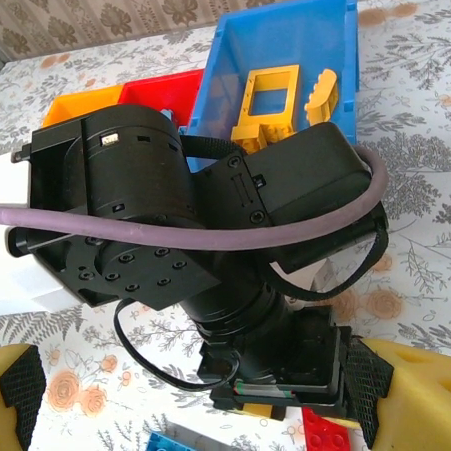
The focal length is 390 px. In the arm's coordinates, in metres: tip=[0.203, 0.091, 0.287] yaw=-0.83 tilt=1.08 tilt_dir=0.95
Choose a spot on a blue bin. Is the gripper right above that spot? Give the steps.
Blue bin: at (310, 31)
Spot straight below the gripper: (321, 440)
Error right in the picture ≈ 0.076 m (measured in the arm's xy plane; from this camera angle, the point appears left of the landing spot)
Error up in the picture ≈ 0.397 m
Picture right, in the arm's axes = (cos(yaw), sin(yaw)) = (cos(-0.83), sin(-0.83)) = (0.675, -0.738)
Picture up, in the arm's axes = (-sin(yaw), cos(yaw)) = (0.738, 0.675)
Move = error right · picture right + error up · picture up = 0.076 · (0.675, -0.738) + 0.397 · (0.738, 0.675) = (0.344, 0.212) m
Goal = tip + move = (0.203, 0.091) + (0.344, 0.212) = (0.547, 0.303) m
Length of the move = √(0.344² + 0.212²) = 0.404 m
Lined up (within 0.02 m)? 0.404 ≥ 0.02, so no
